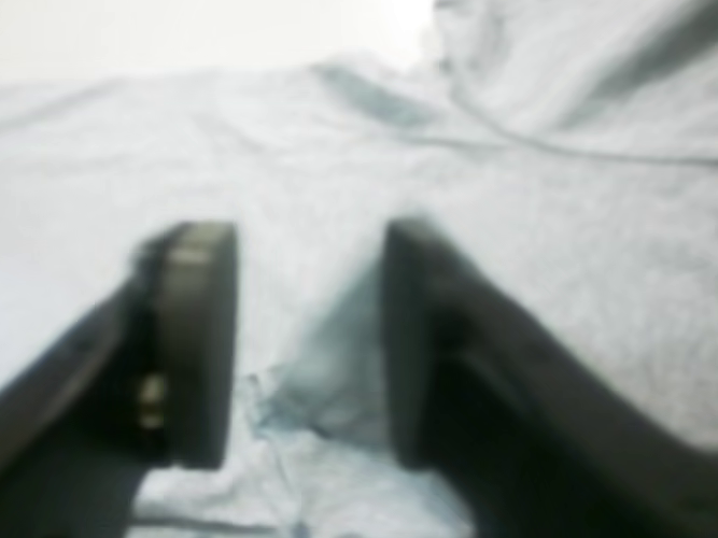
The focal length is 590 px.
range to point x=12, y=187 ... 382 millimetres.
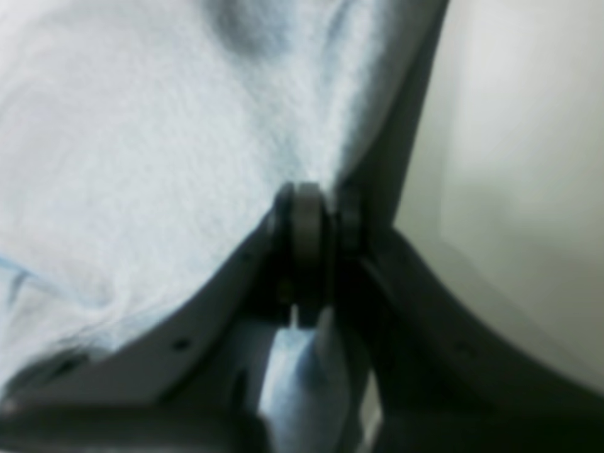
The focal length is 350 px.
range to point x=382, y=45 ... 104 millimetres.
